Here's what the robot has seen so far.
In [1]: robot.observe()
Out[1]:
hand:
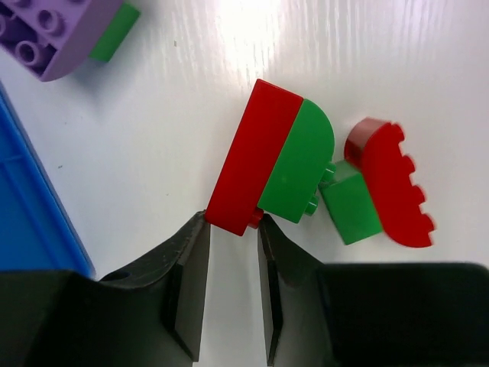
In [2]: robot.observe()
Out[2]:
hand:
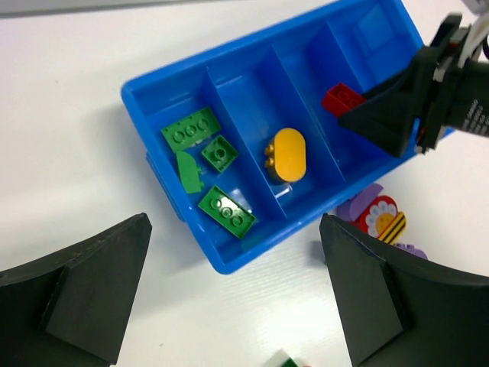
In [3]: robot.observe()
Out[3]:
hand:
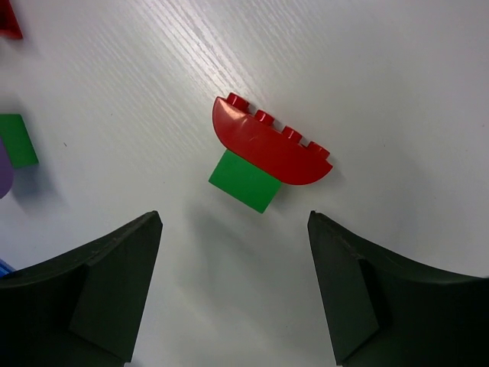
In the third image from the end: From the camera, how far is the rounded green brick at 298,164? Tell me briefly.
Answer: The rounded green brick at 298,164 has a depth from the camera of 12.1cm.
